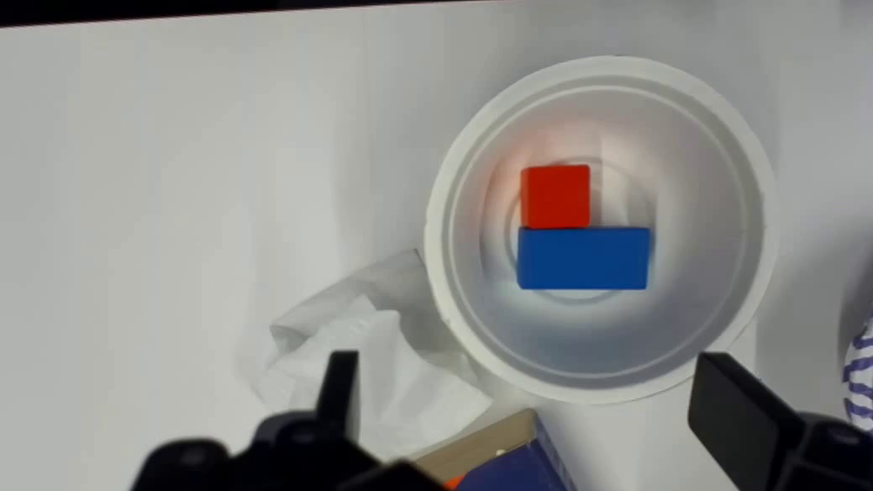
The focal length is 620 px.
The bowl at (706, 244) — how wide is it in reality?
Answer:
153 mm
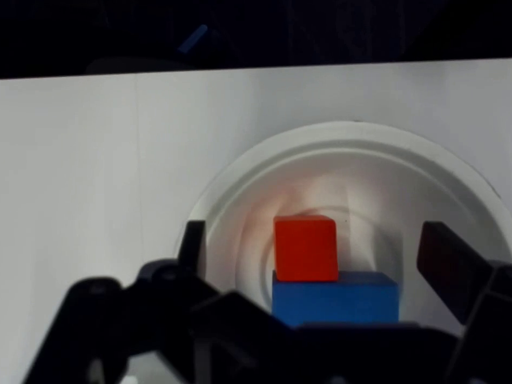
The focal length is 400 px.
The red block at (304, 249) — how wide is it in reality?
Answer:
30 mm
